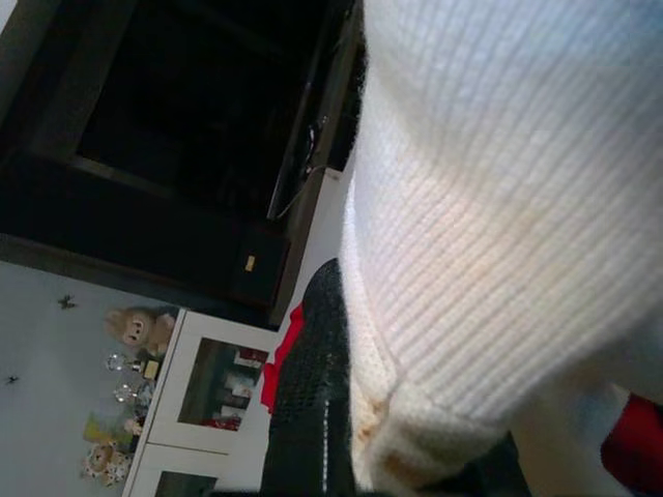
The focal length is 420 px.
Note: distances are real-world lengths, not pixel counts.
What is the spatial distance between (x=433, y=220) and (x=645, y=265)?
0.090 feet

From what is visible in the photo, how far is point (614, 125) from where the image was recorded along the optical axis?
0.052m

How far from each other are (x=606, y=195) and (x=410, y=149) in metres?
0.025

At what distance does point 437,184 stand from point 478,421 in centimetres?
3.3

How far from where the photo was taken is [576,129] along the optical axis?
5.2 cm

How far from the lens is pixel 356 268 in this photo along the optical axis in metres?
0.062

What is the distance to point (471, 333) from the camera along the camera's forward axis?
0.185 feet

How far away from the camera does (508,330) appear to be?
0.182 ft

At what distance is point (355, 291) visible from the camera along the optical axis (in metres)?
0.062

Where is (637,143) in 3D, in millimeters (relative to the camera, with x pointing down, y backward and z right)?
(-13, -52, 38)

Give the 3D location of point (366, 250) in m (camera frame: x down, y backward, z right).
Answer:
(0.000, -0.062, 0.005)

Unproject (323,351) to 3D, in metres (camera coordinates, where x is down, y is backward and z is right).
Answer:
(0.015, -0.064, -0.002)

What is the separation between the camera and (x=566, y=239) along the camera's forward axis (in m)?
0.053

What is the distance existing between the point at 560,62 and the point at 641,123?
0.013 metres

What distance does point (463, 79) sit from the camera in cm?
5.7

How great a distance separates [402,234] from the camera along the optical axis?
58mm
